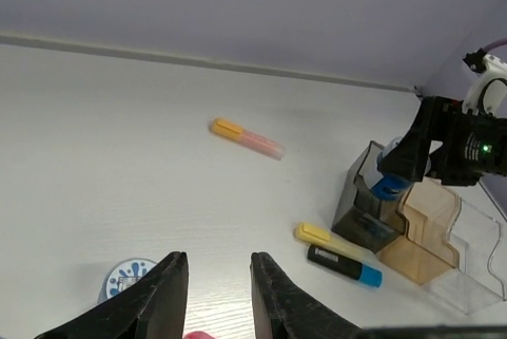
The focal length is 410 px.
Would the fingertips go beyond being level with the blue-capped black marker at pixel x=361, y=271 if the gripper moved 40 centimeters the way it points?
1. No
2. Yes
2
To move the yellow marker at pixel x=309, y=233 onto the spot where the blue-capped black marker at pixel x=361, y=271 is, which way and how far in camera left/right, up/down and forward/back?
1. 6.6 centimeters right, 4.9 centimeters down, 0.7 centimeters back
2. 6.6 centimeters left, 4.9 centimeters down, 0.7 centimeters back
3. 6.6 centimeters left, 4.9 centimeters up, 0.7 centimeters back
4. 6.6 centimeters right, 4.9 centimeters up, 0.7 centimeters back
1
